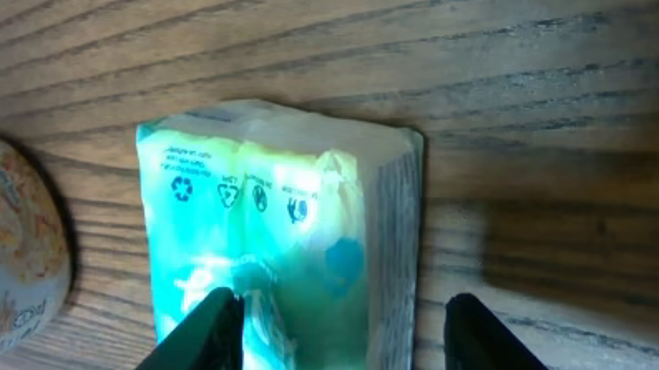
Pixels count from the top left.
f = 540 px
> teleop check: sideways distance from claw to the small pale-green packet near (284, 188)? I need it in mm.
left 12 mm
